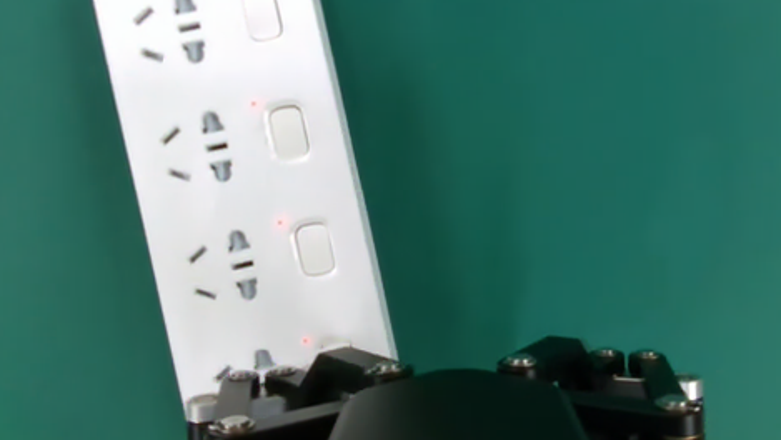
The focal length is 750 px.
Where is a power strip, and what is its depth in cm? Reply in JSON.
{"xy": [207, 0], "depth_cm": 26.0}
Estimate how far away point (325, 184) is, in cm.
26.3
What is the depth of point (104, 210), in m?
0.286
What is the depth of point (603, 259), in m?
0.294
